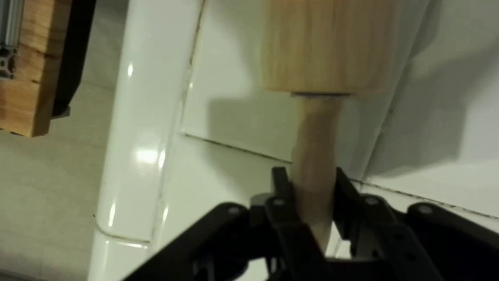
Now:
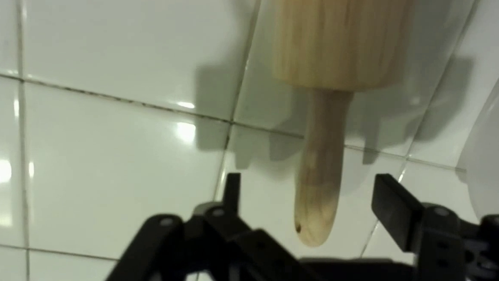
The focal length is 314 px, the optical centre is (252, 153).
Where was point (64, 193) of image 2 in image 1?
out of view
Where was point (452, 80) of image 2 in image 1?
out of view
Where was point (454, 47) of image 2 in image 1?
out of view
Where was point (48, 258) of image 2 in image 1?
out of view
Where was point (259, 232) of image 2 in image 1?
on the gripper
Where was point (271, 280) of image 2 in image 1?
on the gripper
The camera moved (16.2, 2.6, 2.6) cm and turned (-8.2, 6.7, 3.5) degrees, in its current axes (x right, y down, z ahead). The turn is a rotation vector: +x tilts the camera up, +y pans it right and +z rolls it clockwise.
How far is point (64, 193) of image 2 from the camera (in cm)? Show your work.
Match in image 1: out of view, so can't triangulate
Depth ≈ 18.9 cm
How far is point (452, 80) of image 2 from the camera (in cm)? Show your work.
Match in image 1: out of view, so can't triangulate
Depth ≈ 17.9 cm
